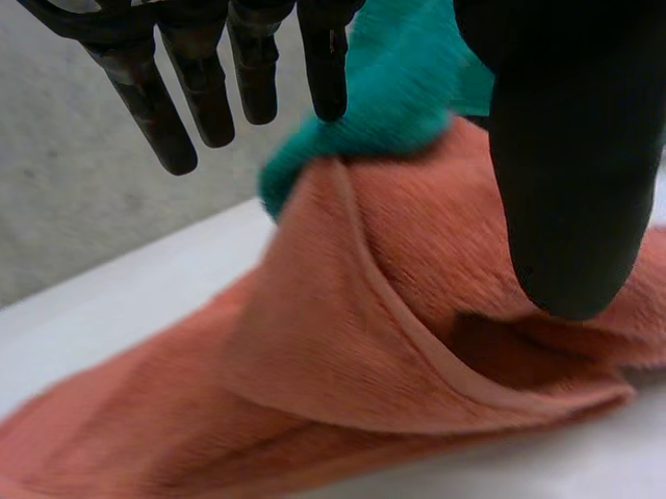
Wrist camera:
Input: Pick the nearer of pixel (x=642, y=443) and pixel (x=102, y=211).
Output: Pixel (x=642, y=443) sits closer.
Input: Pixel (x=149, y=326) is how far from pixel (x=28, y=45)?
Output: That's roughly 18.1 inches.
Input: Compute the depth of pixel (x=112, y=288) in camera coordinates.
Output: 18.4 inches, roughly.
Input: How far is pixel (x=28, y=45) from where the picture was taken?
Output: That's 20.9 inches.
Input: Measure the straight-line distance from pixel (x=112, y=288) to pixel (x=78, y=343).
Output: About 5.5 inches apart.
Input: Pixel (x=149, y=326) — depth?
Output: 13.1 inches, roughly.
